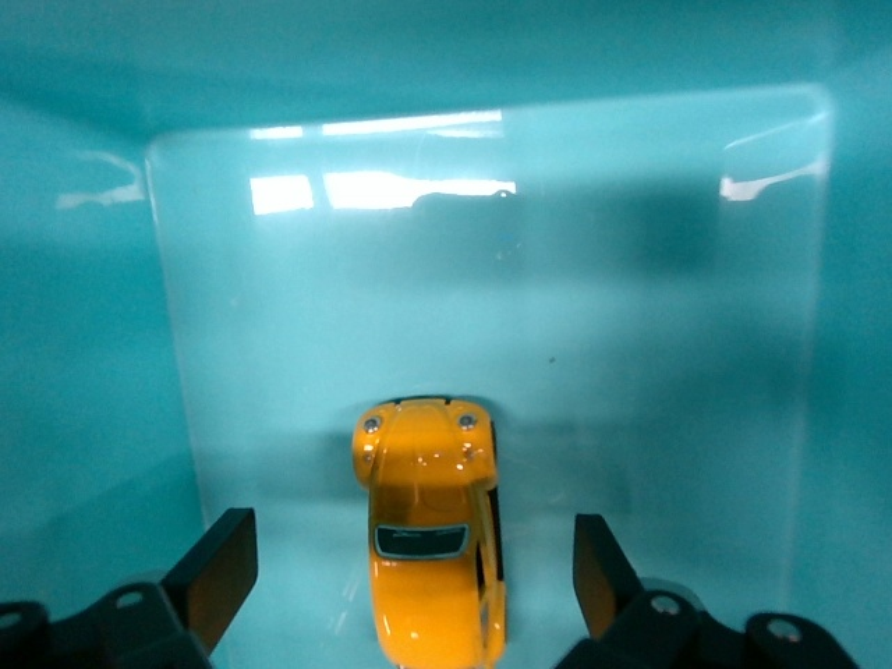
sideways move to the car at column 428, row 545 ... right by 4 mm
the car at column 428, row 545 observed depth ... 164 mm
